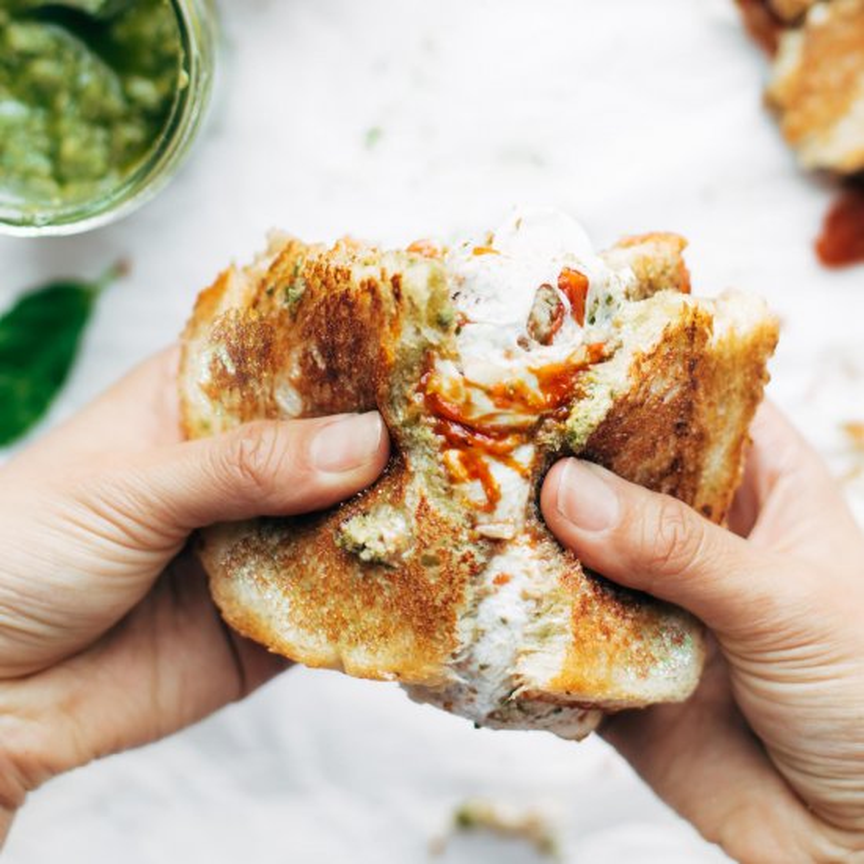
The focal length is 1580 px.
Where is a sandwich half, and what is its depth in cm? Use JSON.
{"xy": [476, 456], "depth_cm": 33.9}
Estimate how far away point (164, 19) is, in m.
0.43
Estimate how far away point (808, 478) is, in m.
0.42
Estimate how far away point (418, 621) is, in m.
0.35
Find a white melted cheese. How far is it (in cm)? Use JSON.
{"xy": [505, 335], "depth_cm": 33.3}
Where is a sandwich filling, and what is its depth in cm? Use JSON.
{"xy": [498, 428], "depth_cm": 33.8}
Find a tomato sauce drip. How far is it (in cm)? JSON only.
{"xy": [498, 435], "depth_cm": 33.8}
